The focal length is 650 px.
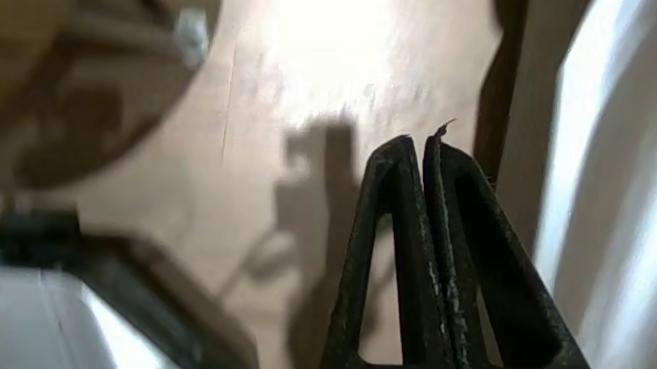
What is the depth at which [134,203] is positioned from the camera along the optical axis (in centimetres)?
82.7

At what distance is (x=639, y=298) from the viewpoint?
328 millimetres

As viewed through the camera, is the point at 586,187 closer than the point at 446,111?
Yes

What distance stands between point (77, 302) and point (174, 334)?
9.3cm

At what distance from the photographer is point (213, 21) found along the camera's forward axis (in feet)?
2.610

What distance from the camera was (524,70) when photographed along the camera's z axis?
64.3 cm

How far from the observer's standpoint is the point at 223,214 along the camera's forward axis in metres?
0.823

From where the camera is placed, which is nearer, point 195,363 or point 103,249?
point 195,363

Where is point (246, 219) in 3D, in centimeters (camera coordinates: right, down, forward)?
(-10.2, 4.3, 82.3)

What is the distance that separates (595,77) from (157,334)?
1.328 feet

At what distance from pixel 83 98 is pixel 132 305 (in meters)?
0.344

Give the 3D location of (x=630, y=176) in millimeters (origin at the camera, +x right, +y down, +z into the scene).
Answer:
(161, -4, 344)

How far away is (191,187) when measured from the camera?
0.821 meters

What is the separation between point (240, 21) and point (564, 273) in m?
0.526

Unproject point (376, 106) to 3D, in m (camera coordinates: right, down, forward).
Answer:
(0.060, -0.097, 0.803)

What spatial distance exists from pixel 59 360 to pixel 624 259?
453 mm

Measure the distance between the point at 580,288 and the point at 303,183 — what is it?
1.541ft

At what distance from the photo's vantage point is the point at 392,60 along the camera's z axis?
79.5 centimetres

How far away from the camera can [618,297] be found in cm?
34.5

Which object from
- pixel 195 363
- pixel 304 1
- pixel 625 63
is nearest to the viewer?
pixel 625 63

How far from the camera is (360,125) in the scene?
806 millimetres

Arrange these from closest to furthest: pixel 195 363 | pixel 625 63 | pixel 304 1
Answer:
pixel 625 63 → pixel 195 363 → pixel 304 1

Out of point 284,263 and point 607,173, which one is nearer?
point 607,173
